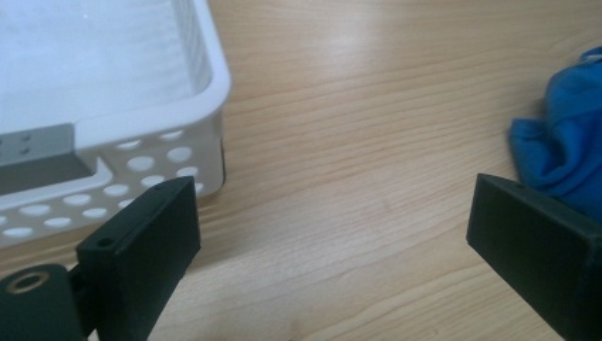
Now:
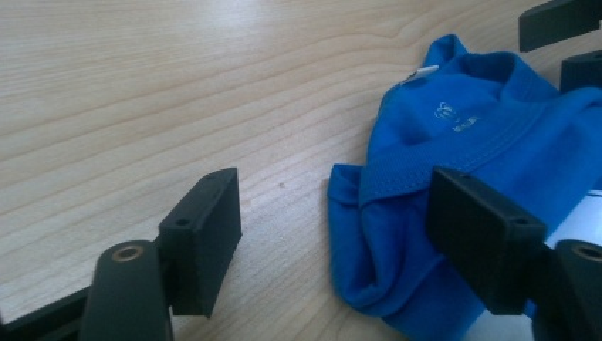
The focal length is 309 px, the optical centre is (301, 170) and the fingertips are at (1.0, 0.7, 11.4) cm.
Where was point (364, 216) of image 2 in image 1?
[555, 130]
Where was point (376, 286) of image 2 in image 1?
[565, 165]
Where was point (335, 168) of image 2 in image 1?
[515, 120]
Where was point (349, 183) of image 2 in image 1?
[530, 128]
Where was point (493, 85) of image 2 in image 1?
out of view
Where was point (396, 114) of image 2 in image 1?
[570, 81]
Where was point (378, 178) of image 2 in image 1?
[565, 107]
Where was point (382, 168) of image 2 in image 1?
[567, 103]
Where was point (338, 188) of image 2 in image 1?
[520, 130]
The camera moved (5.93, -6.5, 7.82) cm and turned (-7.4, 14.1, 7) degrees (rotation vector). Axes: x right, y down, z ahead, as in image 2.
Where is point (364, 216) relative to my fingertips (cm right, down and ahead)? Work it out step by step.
Same point in image 1: (555, 130)
Lens distortion: small
With the camera's turn undone = (555, 130) rotated by (7.4, -14.1, -7) degrees = (444, 74)
Parallax in y = 74 - 216 = -142 px
Pixels from centre = 74 - 170 = -96 px
Depth = (focal length * move down - pixels from centre * move ahead) / parallax = (309 * (-6.5) - (-96) * 7.82) / (-142) = (-2008.5 - (-750.72)) / (-142) = -1257.78 / (-142) = 8.9 cm
Right of the camera = (x - centre x) * depth / focal length = (364 - 301) * 8.9 / 309 = 1.8 cm
Down from the camera = (y - centre y) * depth / focal length = (216 - 170) * 8.9 / 309 = 1.3 cm
From the fingertips = (right, down, depth) - fingertips = (1.8, 1.3, 8.9) - (1.0, 0.7, 11.4) = (0.8, 0.6, -2.5) cm
If I closed now, would that point be between the fingertips? maybe
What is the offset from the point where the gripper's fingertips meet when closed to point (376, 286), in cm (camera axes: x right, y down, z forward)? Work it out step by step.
Same point in image 1: (565, 165)
Lens distortion: small
With the camera's turn undone = (565, 165) rotated by (7.4, -14.1, -7) degrees = (453, 105)
Parallax in y = 105 - 286 = -181 px
Pixels from centre = 105 - 170 = -65 px
Depth = (focal length * move down - pixels from centre * move ahead) / parallax = (309 * (-6.5) - (-65) * 7.82) / (-181) = (-2008.5 - (-508.3)) / (-181) = -1500.2 / (-181) = 8.3 cm
Right of the camera = (x - centre x) * depth / focal length = (376 - 301) * 8.3 / 309 = 2.0 cm
Down from the camera = (y - centre y) * depth / focal length = (286 - 170) * 8.3 / 309 = 3.1 cm
From the fingertips = (right, down, depth) - fingertips = (2.0, 3.1, 8.3) - (1.0, 0.7, 11.4) = (1.0, 2.4, -3.1) cm
If I closed now, would that point be between the fingertips? maybe
